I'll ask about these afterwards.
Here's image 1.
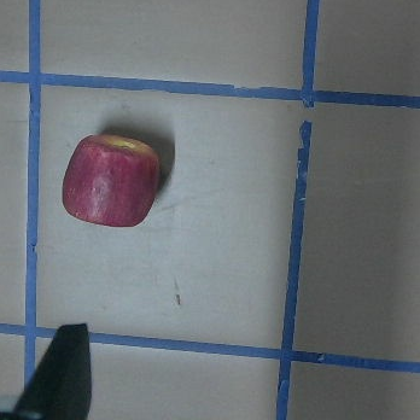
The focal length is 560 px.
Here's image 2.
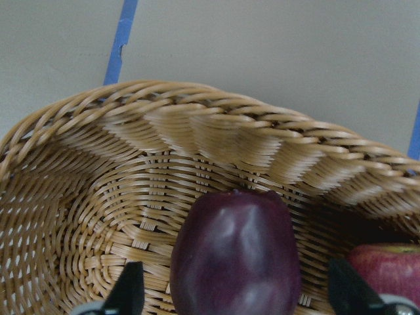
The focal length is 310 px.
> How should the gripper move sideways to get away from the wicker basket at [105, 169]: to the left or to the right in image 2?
right
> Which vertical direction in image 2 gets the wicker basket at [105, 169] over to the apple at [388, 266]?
down
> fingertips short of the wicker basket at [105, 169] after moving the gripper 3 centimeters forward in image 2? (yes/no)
yes
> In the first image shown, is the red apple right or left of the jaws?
left
